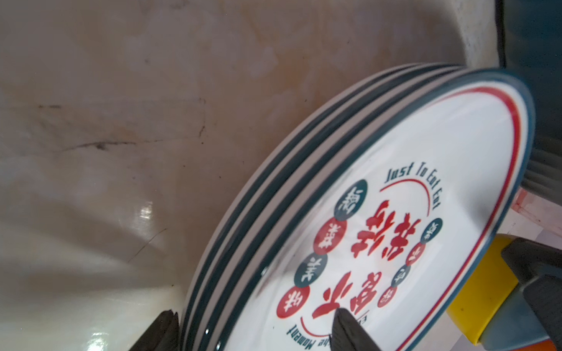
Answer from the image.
Question: Which is further into the scene, pixel (492, 26) or pixel (145, 348)?
Answer: Pixel (492, 26).

Question: Let me know the depth of pixel (150, 118).
Answer: 7.5 cm.

Question: Would pixel (81, 315) be more than 20 cm from the camera in this shot?
Answer: No.

Question: In this picture, how far from the camera is pixel (282, 203)?
Answer: 7.0 cm.

Question: More than 2 cm between the camera and pixel (15, 143)?
Answer: Yes.

